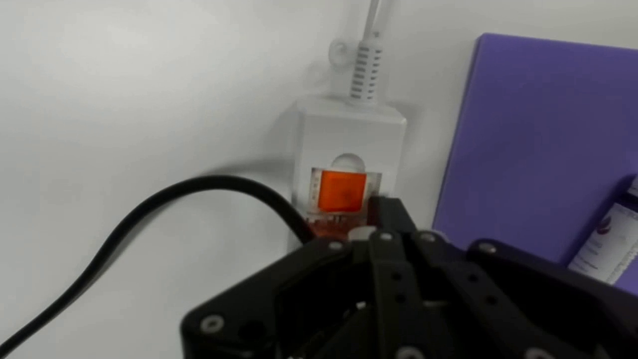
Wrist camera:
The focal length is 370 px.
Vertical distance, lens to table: 0.20 metres
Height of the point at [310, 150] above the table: 0.04 metres
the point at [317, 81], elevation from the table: 0.00 metres
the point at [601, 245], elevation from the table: 0.02 metres
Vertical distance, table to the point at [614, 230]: 0.02 metres
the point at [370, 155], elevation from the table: 0.04 metres
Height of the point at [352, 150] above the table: 0.04 metres
